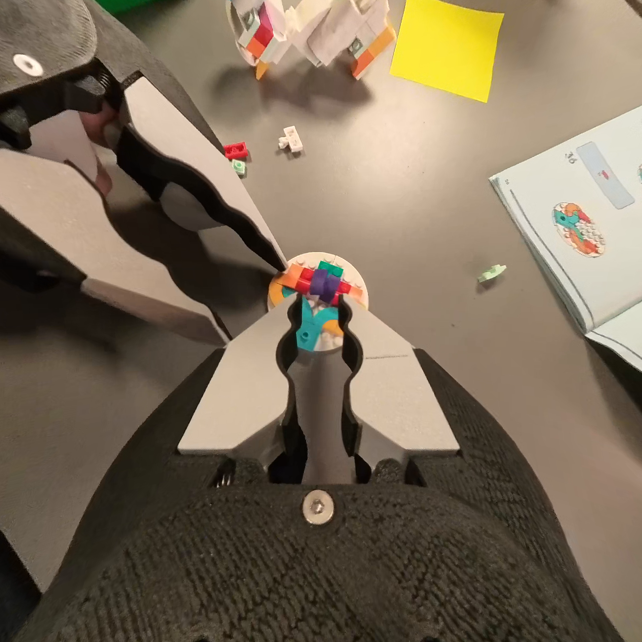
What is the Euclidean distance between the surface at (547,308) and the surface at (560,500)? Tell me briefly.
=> Estimated: 12 cm.
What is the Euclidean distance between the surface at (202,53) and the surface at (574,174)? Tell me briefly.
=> Estimated: 28 cm.
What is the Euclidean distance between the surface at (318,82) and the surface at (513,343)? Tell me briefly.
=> Estimated: 23 cm.
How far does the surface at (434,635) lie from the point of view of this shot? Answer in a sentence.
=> It's 4 cm away.
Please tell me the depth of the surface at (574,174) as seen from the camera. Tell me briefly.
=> About 20 cm from the camera.
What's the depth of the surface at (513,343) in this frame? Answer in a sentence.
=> It's 18 cm away.
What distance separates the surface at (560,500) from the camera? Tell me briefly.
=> 17 cm or so.
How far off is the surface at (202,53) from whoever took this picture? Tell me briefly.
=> Roughly 19 cm.
